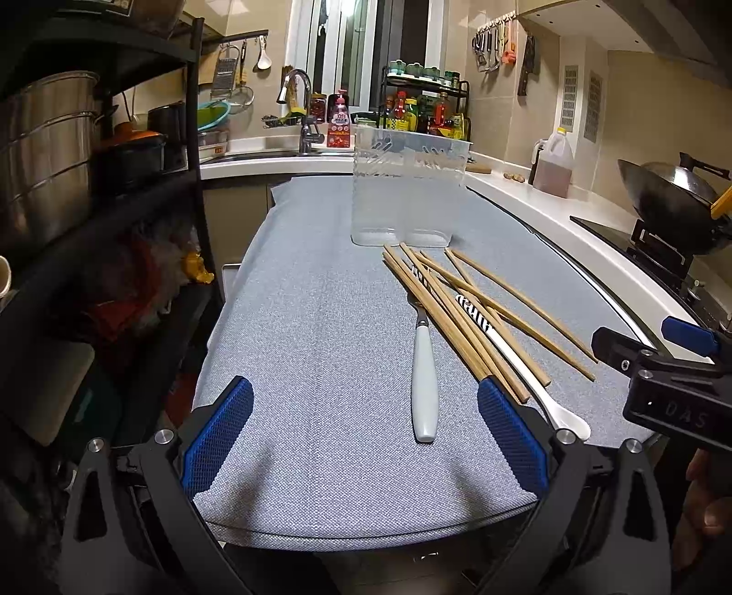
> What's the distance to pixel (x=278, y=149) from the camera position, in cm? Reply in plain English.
Relative to the camera, pixel (x=278, y=149) sits at a depth of 113.6 cm.
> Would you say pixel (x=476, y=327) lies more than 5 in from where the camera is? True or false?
True
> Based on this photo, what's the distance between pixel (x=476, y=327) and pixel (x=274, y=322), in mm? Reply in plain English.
In the real scene, pixel (x=476, y=327) and pixel (x=274, y=322) are separated by 179 mm, point to point.
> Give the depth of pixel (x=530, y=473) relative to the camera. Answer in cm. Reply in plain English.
Relative to the camera, pixel (x=530, y=473) sits at a depth of 6.1 cm.
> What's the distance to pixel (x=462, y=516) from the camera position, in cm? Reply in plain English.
The distance from the camera to pixel (x=462, y=516) is 10.8 cm.
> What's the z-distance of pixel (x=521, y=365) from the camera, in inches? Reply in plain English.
The camera sees pixel (x=521, y=365) at a depth of 7.8 in.
